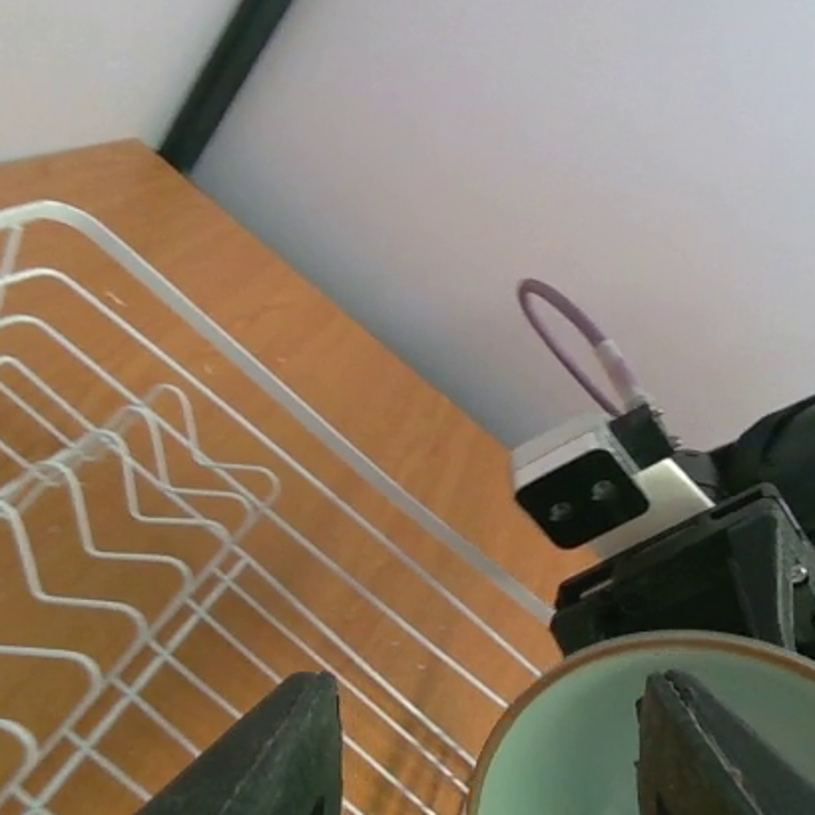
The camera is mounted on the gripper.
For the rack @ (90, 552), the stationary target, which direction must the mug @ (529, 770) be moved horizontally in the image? Left.
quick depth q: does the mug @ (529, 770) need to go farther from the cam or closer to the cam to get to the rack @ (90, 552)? Farther.
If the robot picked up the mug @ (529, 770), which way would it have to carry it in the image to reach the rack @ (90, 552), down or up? Up.
